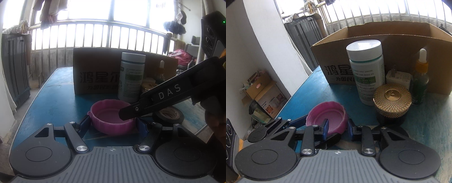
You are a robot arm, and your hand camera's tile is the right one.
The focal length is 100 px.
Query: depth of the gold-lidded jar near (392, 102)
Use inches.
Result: 4.8 inches
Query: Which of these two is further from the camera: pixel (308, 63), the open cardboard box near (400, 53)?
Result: pixel (308, 63)
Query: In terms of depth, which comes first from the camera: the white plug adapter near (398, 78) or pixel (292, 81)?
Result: the white plug adapter near (398, 78)
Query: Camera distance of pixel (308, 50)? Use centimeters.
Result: 107.0 centimeters
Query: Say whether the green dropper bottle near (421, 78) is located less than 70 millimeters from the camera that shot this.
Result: no
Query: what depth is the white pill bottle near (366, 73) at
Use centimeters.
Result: 13.9 centimeters
